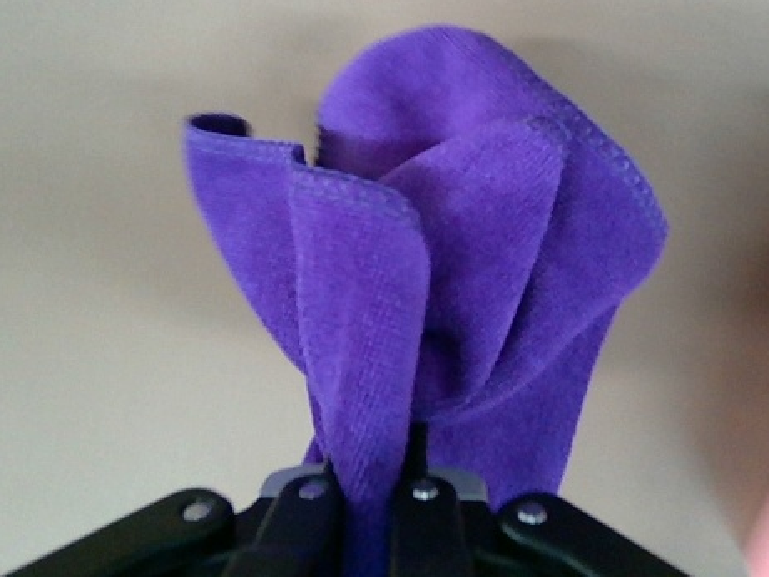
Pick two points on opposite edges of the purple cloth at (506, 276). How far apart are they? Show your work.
Physical size ≈ 8.8 cm
Edges: (288, 355), (662, 220)
Apparent size = √((662 - 288)² + (355 - 220)²) = 398 px
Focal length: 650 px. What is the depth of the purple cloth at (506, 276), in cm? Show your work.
Depth = focal length · physical size / apparent size = 650 · 8.8 / 398 = 14.4 cm
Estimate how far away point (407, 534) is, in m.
0.102
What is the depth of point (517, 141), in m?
0.132
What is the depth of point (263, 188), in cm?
13.5
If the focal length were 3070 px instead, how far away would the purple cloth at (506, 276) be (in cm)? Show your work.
Depth = focal length · physical size / apparent size = 3070 · 8.8 / 398 = 67.9 cm
